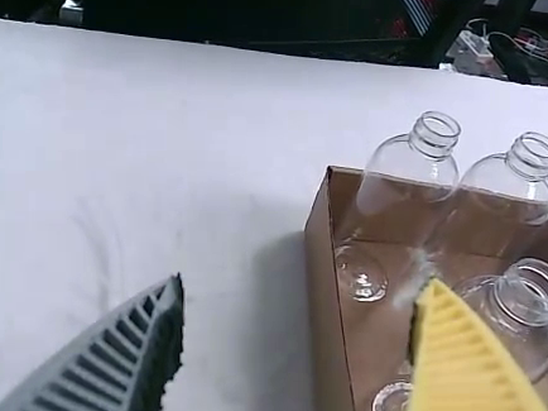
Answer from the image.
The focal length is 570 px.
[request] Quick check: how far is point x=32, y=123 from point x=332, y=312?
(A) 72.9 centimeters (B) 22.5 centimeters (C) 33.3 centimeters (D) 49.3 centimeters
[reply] B
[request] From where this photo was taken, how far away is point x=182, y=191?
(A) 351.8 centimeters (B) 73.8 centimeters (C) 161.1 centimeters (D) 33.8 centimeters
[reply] D
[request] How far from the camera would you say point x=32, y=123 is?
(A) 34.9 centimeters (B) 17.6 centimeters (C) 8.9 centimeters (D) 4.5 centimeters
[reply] A
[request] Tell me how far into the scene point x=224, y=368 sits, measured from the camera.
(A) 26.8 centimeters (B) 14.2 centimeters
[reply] A
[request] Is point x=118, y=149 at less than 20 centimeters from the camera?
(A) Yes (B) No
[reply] B
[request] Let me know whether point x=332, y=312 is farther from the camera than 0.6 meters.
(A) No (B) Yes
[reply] A
